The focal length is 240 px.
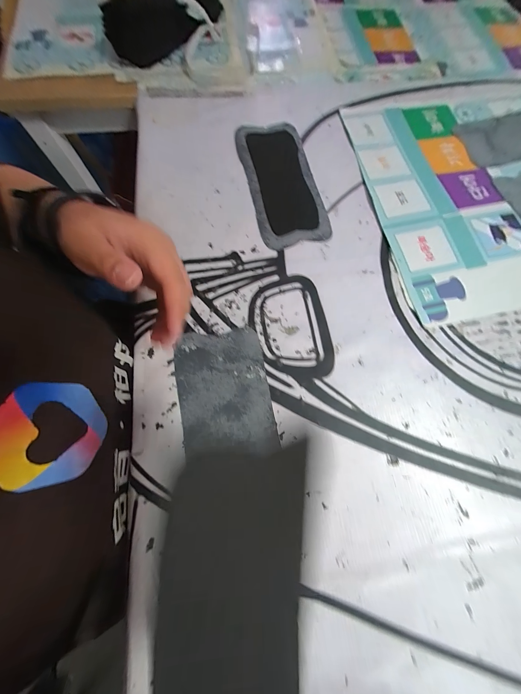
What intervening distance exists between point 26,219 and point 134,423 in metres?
0.220

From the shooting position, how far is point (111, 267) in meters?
0.142

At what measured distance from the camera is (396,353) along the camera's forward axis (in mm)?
281

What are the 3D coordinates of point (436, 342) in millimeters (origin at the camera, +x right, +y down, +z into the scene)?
(213, -5, 289)

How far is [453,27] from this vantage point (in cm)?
45.6

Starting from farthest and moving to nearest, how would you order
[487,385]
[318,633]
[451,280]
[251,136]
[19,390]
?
[251,136] > [451,280] > [487,385] > [318,633] > [19,390]

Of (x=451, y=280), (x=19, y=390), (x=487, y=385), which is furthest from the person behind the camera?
(x=451, y=280)

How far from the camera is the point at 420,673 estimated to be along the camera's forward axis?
20.1cm

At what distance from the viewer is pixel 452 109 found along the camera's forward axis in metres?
0.392

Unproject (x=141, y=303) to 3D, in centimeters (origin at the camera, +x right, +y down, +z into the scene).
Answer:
(-14.2, -5.2, 28.6)

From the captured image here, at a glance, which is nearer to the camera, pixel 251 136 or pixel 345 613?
pixel 345 613

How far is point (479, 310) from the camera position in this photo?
11.78 inches

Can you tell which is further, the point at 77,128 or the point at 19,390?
the point at 77,128

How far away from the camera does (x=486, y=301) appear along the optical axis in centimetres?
30.2

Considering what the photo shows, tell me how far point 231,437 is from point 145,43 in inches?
27.56

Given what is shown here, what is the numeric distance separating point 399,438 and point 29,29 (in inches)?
36.88

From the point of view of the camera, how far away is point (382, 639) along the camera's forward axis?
0.209m

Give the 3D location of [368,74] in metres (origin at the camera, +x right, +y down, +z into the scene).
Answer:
(0.184, -0.465, 0.407)

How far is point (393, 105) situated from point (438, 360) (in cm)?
43.2

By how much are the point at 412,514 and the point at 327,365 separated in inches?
6.60

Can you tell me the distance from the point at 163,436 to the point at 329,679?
9.78 inches

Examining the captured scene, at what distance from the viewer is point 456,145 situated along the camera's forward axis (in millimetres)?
367

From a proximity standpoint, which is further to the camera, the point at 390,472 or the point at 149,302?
the point at 149,302
